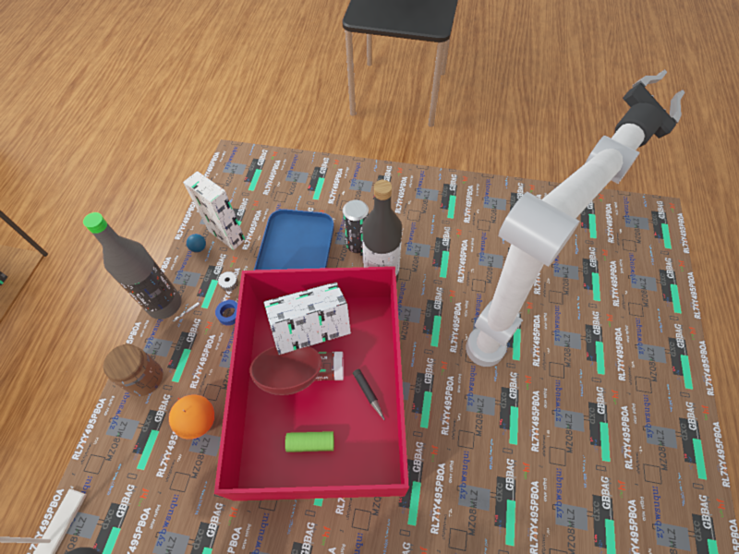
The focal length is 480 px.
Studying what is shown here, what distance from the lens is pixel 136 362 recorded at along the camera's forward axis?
0.867 metres

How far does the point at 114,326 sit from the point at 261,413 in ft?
3.708

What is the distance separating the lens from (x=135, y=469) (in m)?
0.870

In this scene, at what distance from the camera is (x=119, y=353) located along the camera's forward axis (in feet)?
2.875

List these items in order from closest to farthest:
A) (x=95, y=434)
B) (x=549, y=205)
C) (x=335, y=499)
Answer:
(x=549, y=205)
(x=335, y=499)
(x=95, y=434)

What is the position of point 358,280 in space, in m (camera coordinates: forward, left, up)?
(0.971, 0.022, -0.007)

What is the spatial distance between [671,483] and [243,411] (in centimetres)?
77.9

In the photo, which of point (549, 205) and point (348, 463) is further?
point (348, 463)

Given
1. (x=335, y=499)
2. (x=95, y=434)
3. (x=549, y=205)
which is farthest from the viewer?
(x=95, y=434)

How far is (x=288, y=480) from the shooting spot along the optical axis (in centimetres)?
85.5

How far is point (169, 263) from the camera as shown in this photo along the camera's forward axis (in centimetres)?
109.0

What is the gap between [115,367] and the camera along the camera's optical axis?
2.829ft

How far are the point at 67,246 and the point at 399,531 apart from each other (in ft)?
5.902

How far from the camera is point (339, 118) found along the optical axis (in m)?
2.300

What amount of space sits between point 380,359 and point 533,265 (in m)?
0.471

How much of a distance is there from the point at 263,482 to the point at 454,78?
2182mm

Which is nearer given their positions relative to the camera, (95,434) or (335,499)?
(335,499)

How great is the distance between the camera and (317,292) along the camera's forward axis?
90.3 cm

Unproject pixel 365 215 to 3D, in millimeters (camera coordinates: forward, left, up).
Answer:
(987, 9, 127)

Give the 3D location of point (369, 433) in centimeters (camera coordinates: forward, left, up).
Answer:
(89.4, -0.1, -29.2)

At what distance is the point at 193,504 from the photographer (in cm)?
84.0

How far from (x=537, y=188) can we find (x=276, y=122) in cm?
149.6
